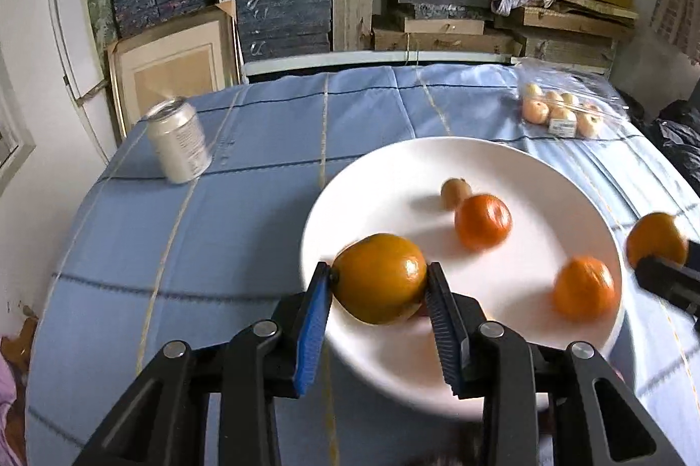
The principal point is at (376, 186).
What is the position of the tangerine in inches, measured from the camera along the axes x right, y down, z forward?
(3.1, 0.9, 8.8)

